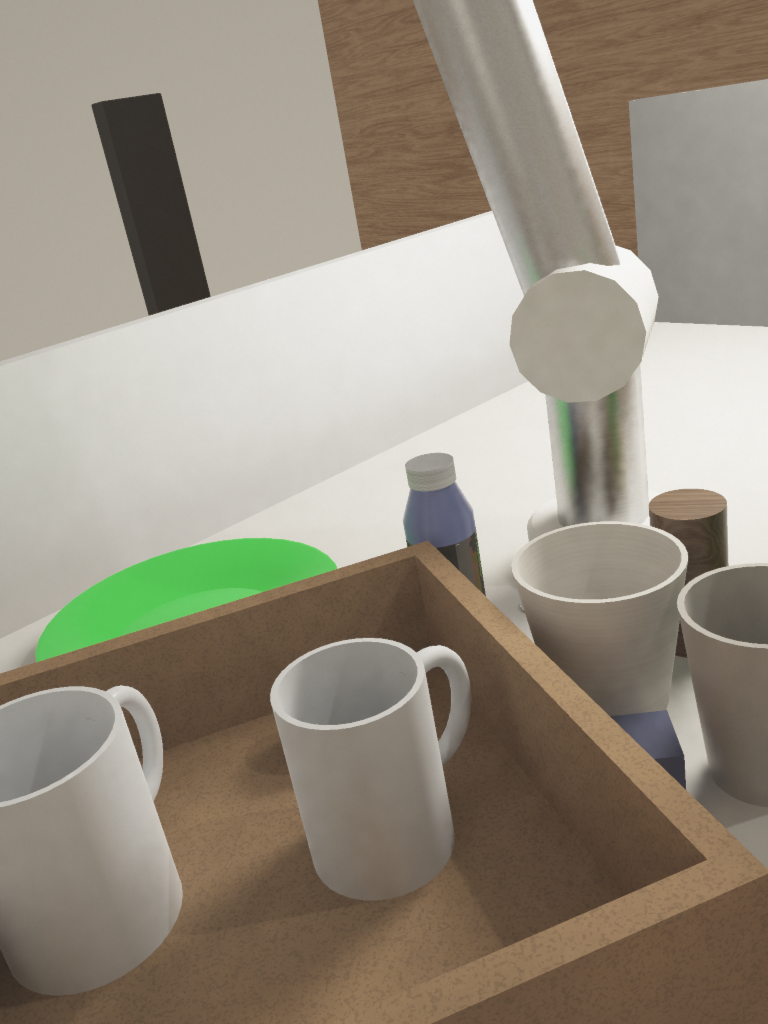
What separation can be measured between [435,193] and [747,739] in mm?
4756

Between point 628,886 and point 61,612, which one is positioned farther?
point 61,612

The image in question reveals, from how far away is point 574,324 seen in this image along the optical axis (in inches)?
21.70

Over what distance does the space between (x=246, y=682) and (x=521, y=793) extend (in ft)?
0.573

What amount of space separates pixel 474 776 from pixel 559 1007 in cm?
18.6

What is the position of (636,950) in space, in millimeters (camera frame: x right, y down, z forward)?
(78, 136, 288)

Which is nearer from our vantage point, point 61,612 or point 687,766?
point 687,766

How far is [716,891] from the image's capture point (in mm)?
293

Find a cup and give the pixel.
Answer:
(611, 631)

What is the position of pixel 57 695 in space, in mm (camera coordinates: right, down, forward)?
(-148, 83, 421)

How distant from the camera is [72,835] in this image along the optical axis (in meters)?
0.364

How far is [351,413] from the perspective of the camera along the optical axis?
1.021m

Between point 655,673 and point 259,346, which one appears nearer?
point 655,673

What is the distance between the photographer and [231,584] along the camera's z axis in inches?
28.10

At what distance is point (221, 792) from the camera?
19.39 inches

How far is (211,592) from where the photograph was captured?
0.710 m

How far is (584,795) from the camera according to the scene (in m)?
0.396

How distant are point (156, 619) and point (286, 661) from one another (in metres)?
0.180
